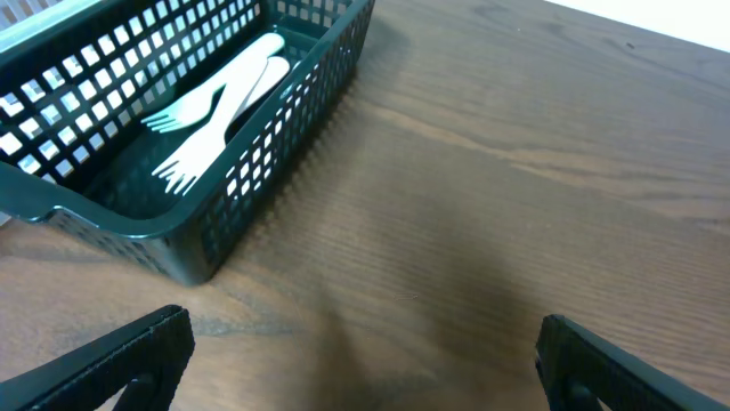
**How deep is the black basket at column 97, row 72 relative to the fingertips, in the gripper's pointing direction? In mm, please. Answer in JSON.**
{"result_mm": 152}

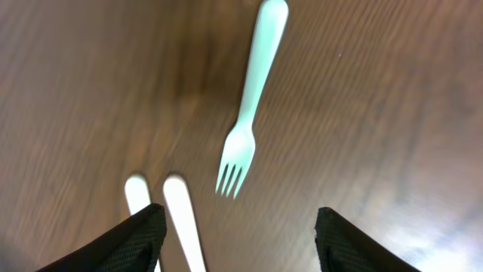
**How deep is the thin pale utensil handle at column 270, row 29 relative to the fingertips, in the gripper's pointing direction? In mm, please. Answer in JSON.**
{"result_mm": 134}

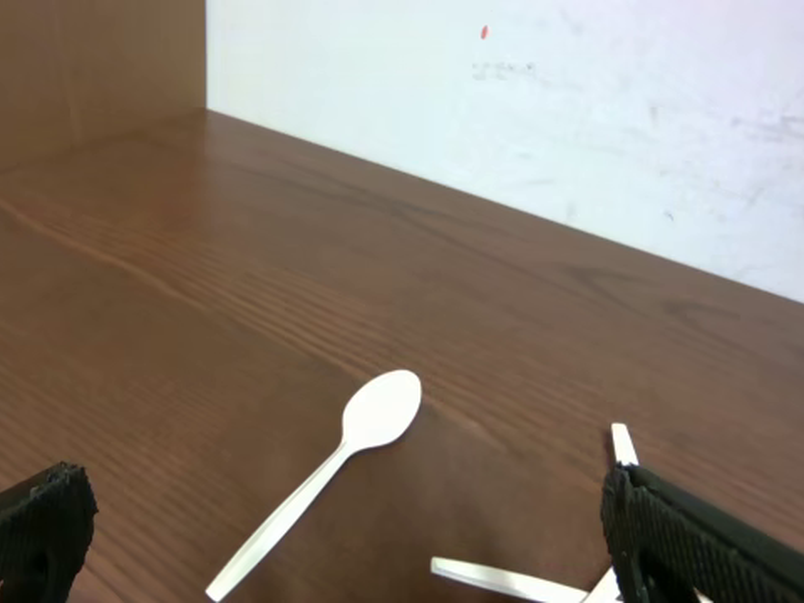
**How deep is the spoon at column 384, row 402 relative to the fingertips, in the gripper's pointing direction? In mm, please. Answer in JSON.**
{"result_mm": 195}

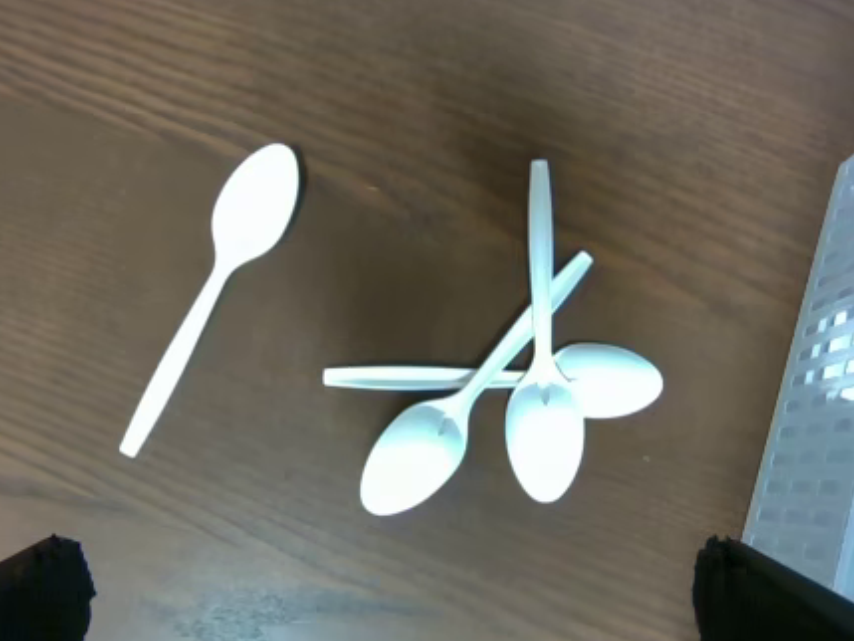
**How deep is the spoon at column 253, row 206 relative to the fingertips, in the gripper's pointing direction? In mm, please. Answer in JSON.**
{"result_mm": 249}

